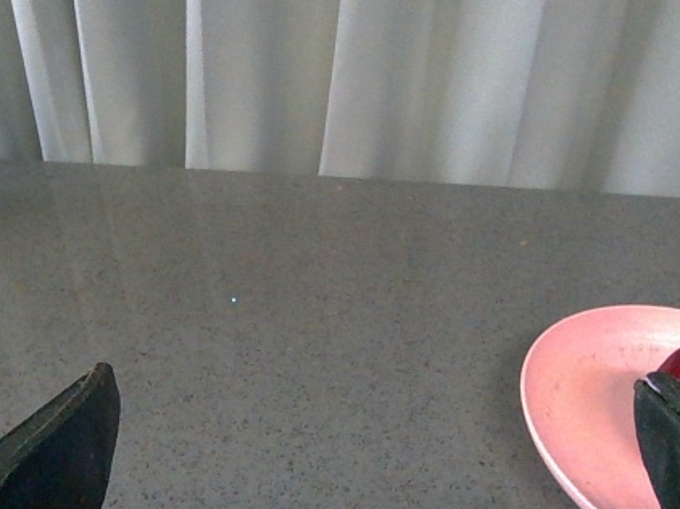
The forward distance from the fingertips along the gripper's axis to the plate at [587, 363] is 27.9 cm.
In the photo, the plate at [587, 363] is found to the right of the gripper.
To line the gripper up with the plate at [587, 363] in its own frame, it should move 18.8 cm right and 22.5 cm down.
